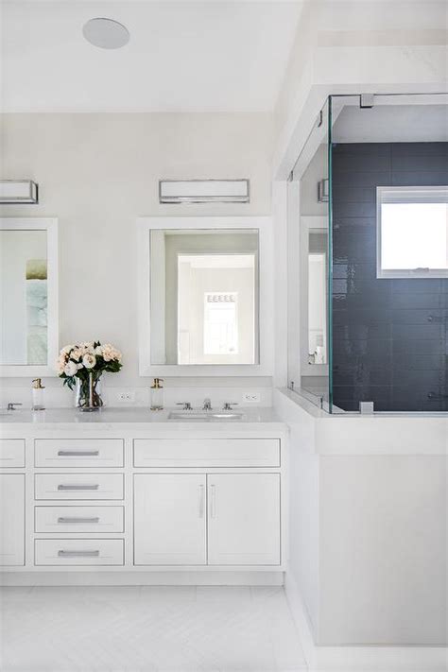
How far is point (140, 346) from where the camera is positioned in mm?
3176

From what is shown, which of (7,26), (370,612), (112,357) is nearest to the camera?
(370,612)

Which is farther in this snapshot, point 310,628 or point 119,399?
point 119,399

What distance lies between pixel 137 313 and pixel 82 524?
1.28 metres

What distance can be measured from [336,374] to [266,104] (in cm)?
197

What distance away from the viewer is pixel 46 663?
2.05 m

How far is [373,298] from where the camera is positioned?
192 cm

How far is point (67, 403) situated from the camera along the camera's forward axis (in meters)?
3.22

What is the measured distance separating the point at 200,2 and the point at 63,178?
1.47 metres

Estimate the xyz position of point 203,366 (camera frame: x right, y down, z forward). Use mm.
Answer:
(-128, 191, 3160)

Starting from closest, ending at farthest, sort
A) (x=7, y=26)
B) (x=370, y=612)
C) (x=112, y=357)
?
(x=370, y=612)
(x=7, y=26)
(x=112, y=357)

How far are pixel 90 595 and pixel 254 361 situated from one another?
1.59m

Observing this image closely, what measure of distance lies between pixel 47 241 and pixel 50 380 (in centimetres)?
89

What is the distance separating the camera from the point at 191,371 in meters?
3.17

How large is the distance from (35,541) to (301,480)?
4.82ft

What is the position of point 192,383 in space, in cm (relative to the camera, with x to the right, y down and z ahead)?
(-20, 30, 320)

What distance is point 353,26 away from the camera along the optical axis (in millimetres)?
1837

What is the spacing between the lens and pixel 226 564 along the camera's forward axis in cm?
264

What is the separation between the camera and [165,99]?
3.04m

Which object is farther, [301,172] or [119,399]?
[119,399]

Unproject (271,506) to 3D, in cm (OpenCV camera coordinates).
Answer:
(25, 90, 265)

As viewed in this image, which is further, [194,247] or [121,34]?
[194,247]

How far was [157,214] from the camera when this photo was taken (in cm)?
319
